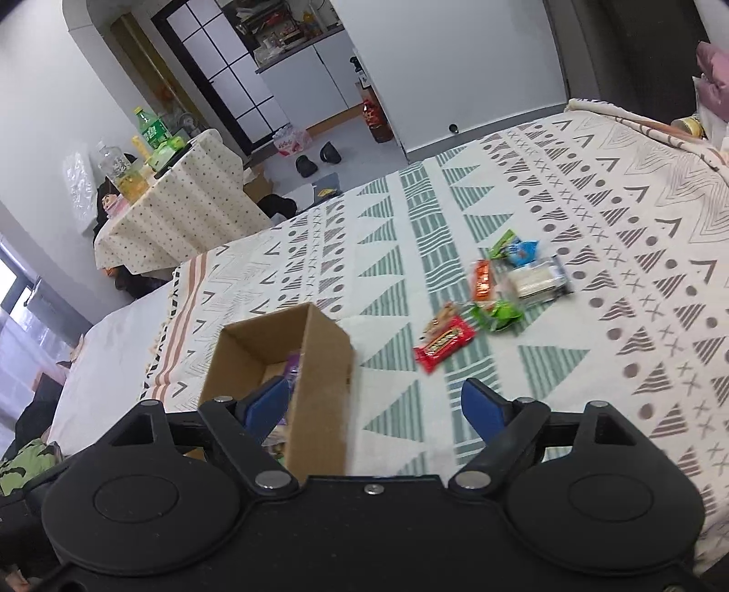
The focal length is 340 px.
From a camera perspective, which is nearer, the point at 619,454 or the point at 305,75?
the point at 619,454

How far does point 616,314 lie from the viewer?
29.9 centimetres

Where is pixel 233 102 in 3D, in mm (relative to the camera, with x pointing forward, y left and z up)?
(2724, 1377, 1937)

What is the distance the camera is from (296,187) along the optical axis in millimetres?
2035

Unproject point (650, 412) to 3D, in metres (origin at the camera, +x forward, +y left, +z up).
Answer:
(0.223, -0.256, -0.104)

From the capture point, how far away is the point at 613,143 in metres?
0.441

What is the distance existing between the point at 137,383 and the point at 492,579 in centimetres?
84.8

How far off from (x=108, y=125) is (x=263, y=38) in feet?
5.838

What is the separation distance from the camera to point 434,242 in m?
0.502

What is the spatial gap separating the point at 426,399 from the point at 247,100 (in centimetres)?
339.8

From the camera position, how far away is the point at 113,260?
0.859m

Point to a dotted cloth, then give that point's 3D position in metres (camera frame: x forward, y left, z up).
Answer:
[182,205], at (0.857, 0.559, 0.277)

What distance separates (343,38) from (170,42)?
1.787 metres

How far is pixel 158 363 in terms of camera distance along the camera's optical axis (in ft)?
2.139

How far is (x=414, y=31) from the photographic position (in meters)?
1.129

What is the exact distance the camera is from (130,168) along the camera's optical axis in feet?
2.472

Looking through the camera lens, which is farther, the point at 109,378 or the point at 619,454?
the point at 109,378

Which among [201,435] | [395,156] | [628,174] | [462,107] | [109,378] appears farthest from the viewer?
[395,156]
